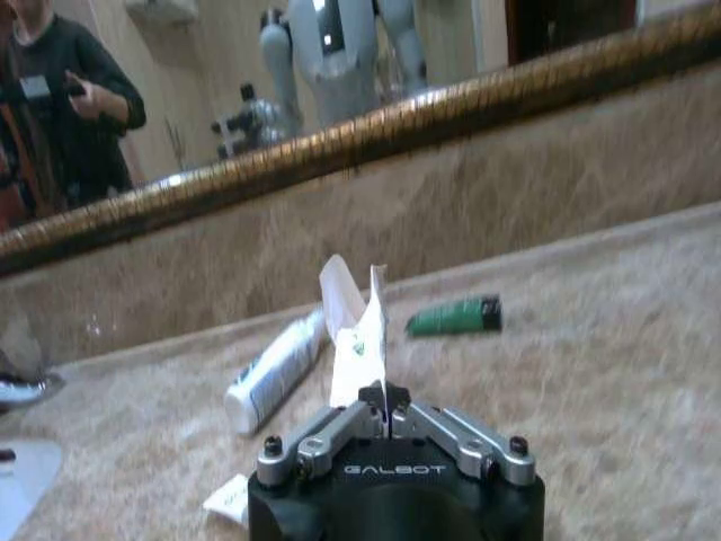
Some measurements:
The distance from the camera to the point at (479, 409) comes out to 0.296 m.
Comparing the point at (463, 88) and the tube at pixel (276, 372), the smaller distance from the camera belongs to the tube at pixel (276, 372).
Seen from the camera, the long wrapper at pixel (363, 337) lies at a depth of 0.266 m.
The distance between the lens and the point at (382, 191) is 0.485 m.
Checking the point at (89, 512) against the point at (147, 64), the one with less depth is the point at (89, 512).
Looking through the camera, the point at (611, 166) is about 0.454 m away.
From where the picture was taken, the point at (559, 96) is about 0.436 m away.
